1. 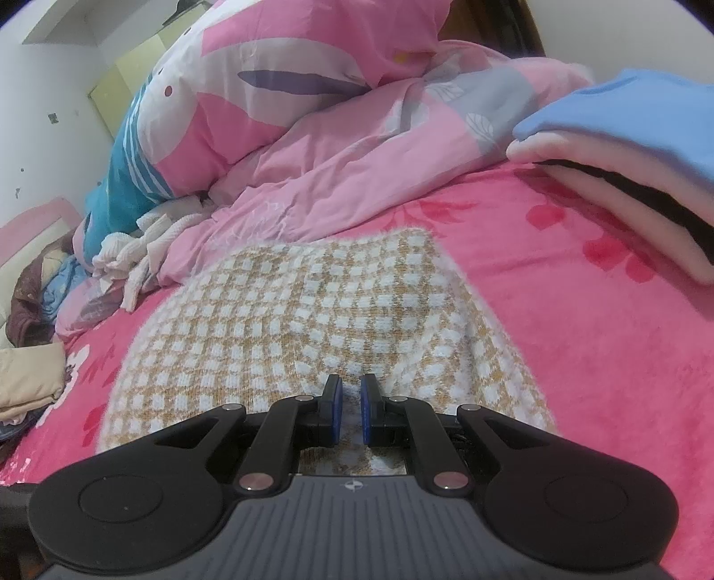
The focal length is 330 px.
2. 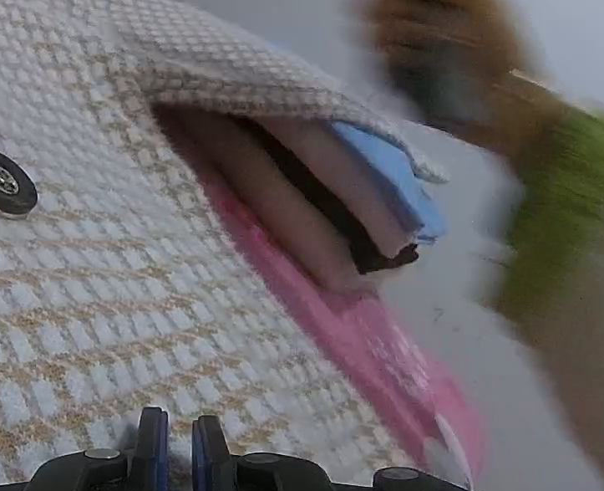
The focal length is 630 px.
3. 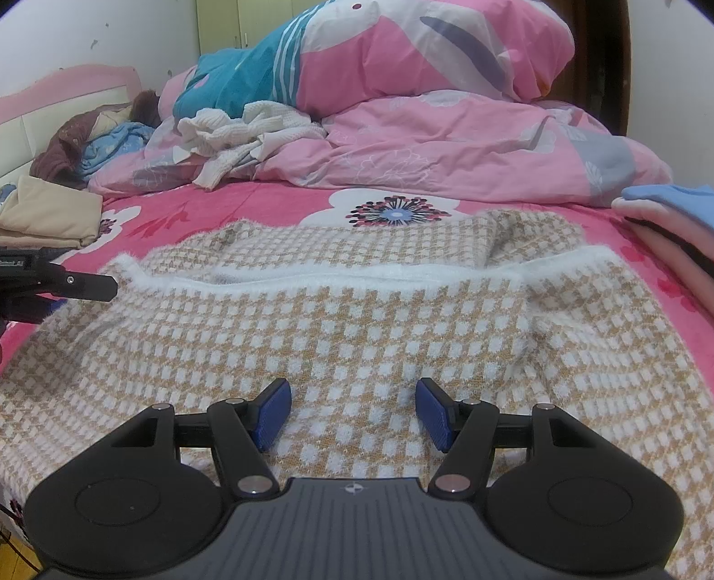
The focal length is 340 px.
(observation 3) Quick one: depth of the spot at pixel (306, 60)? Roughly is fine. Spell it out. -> Sixty-three centimetres
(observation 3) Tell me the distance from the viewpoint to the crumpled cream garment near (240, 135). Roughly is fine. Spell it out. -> Sixty-two centimetres
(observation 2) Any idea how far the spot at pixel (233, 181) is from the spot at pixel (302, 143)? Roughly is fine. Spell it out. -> Seven centimetres
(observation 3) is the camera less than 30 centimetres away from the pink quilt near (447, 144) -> No
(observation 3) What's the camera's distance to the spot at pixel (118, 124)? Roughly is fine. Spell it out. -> Ninety-one centimetres
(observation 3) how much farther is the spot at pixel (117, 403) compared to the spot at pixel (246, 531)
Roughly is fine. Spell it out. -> Thirteen centimetres
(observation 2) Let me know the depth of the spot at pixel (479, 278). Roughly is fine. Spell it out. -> One hundred thirty-five centimetres
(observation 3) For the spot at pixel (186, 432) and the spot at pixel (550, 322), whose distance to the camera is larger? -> The spot at pixel (550, 322)
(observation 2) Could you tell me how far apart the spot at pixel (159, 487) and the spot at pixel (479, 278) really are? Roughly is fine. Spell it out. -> One hundred thirty-two centimetres
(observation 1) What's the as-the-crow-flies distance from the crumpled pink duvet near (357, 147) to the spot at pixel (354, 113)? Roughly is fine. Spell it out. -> Nine centimetres
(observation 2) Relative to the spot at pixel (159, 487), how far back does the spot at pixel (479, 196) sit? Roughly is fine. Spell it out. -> One hundred twenty-four centimetres
